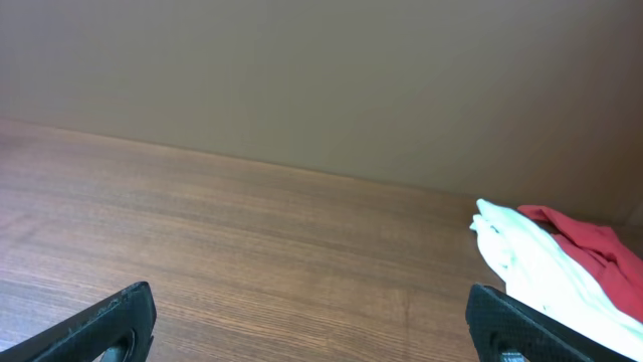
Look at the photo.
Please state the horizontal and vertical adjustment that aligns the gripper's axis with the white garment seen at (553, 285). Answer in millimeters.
right: 267 mm / down: 191 mm
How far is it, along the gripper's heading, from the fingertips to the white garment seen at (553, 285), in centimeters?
21.7 cm
